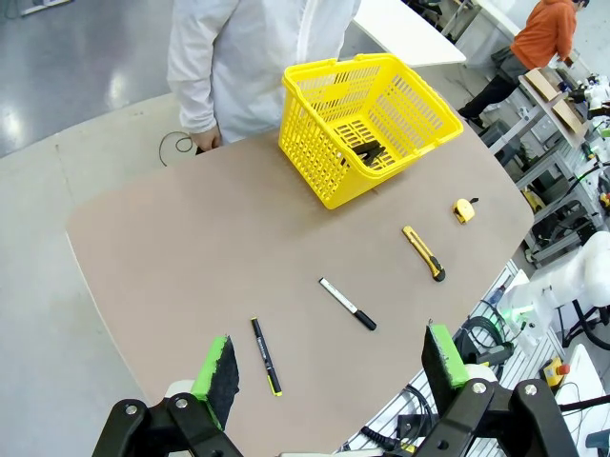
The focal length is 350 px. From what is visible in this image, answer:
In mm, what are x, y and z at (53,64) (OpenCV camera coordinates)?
(-1626, -1098, 1642)

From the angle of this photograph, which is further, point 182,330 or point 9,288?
point 9,288

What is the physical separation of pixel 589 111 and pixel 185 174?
2515 mm

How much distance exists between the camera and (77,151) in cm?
146.7

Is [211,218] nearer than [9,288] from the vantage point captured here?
Yes

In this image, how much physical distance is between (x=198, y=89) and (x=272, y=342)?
555mm

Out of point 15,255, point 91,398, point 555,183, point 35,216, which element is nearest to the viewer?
point 91,398

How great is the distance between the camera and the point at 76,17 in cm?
187.2

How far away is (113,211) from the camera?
1.796 ft

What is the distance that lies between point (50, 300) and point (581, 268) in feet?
6.23

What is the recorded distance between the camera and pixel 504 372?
84.9cm

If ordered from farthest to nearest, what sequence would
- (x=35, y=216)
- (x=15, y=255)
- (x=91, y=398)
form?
1. (x=35, y=216)
2. (x=15, y=255)
3. (x=91, y=398)

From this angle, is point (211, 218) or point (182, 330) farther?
point (211, 218)

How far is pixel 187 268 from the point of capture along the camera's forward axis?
55.2 centimetres

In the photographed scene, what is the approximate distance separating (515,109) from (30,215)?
13.579 feet

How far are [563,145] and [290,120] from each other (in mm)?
2034

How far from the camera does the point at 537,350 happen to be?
3.056 feet

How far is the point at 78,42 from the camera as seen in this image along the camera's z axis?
5.833ft

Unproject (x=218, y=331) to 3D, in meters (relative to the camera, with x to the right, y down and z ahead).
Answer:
(-0.134, 0.159, 0.525)

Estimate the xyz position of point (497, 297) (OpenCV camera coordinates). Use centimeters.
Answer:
(60.4, 20.4, 94.3)

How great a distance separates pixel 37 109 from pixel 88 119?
0.38m

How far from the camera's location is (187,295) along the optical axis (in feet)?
1.75

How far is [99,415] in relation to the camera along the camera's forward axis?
1.06m
